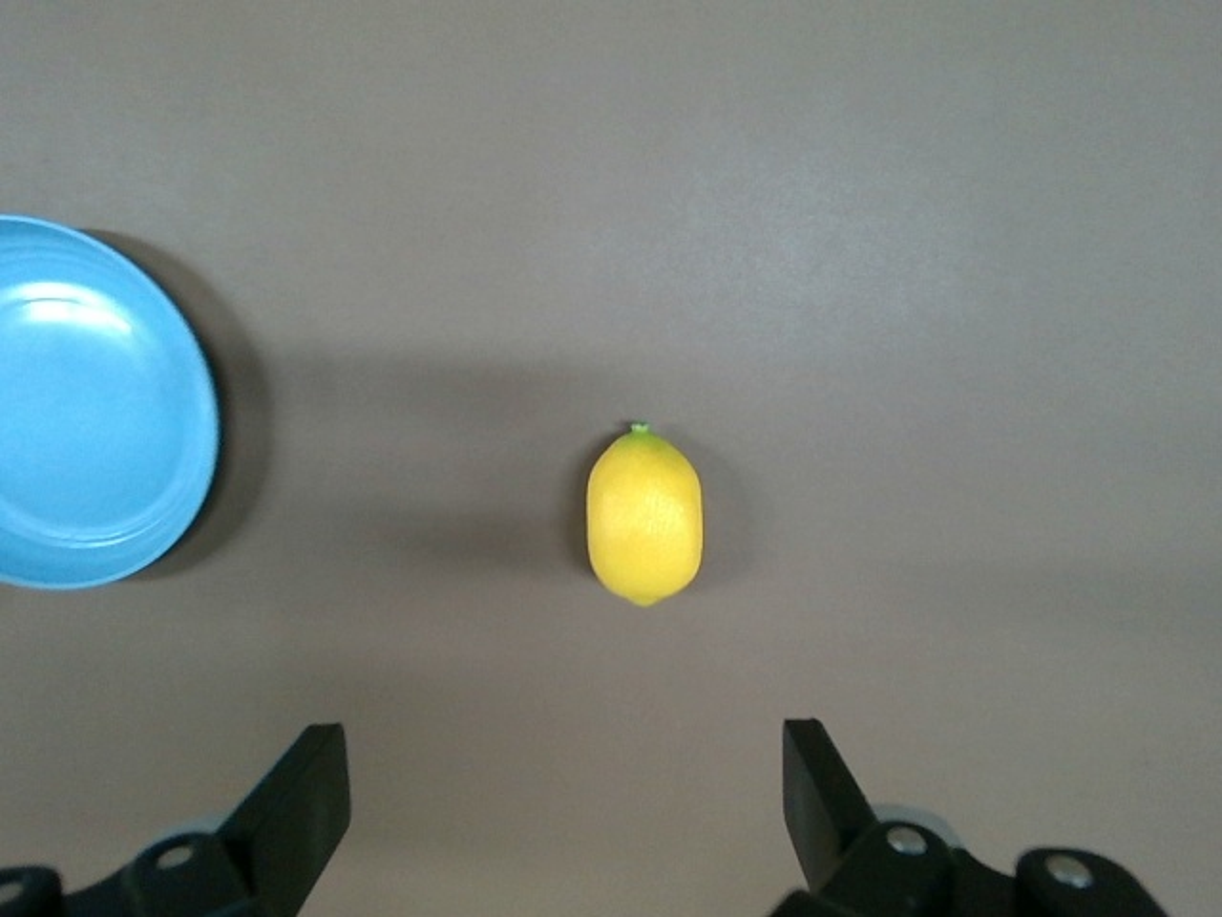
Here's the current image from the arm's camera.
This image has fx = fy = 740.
<question>The lemon at (642, 495) and the blue plate at (107, 396): distance?</question>
<answer>About 30.1 cm.</answer>
<question>Width of the lemon at (642, 495) please.</question>
<answer>Just about 5.6 cm.</answer>
<question>Sanity check: how long is the lemon at (642, 495) really?</question>
<answer>Approximately 9.1 cm.</answer>
